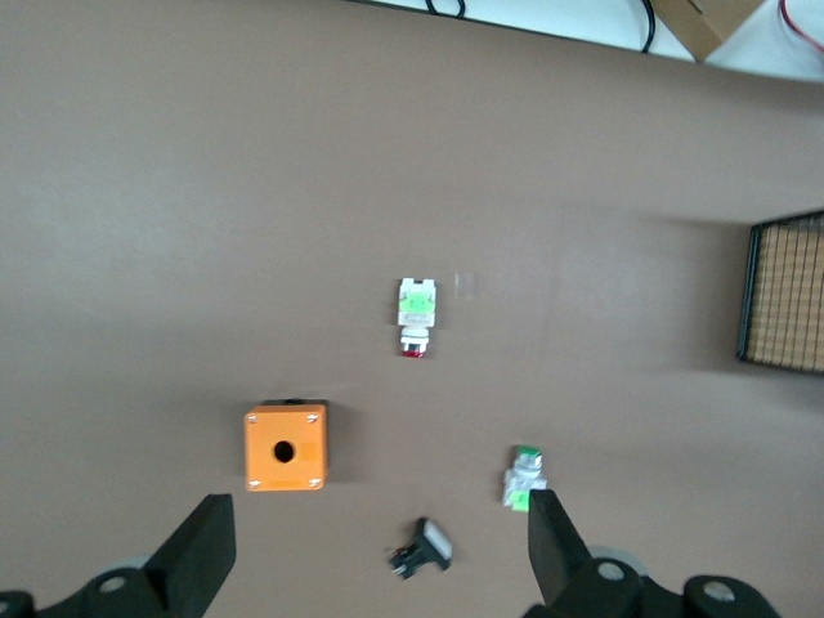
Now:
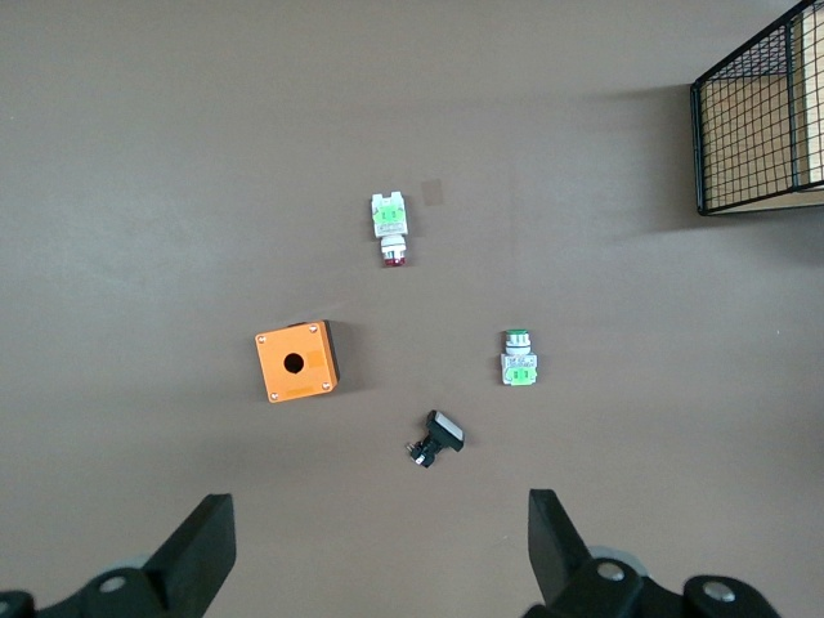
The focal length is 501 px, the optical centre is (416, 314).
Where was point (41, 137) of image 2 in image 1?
[48, 141]
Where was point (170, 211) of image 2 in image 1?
[176, 250]
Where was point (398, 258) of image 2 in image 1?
[418, 352]
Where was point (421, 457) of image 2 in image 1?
[402, 567]
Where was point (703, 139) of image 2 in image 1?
[755, 285]
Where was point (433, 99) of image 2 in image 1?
[486, 187]
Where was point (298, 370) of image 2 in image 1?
[287, 460]
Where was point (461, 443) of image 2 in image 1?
[447, 562]
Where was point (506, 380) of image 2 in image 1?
[508, 501]
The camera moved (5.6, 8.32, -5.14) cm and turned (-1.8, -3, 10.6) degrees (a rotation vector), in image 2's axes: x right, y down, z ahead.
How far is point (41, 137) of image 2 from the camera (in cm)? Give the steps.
In image 1: (48, 141)
Lens distortion: small
Corrected for the turn = (48, 141) rotated by (1.8, 3, -10.6) degrees = (58, 197)
Disparity in y = 197 − 137 = 60 px
Pixels from centre = 197 − 314 = -117 px
Depth = (focal length × move down − pixels from centre × move ahead) / disparity = (501 × 8.32 − (-117) × (-5.14)) / 60 = (4168.32 − 601.38) / 60 = 3566.94 / 60 = 59.4 cm
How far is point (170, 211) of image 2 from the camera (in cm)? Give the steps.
In image 1: (176, 250)
Lens distortion: small
Corrected for the turn = (176, 250) rotated by (1.8, 3, -10.6) degrees = (198, 278)
Disparity in y = 278 − 211 = 67 px
Pixels from centre = 278 − 314 = -36 px
Depth = (focal length × move down − pixels from centre × move ahead) / disparity = (501 × 8.32 − (-36) × (-5.14)) / 67 = (4168.32 − 185.04) / 67 = 3983.28 / 67 = 59.5 cm
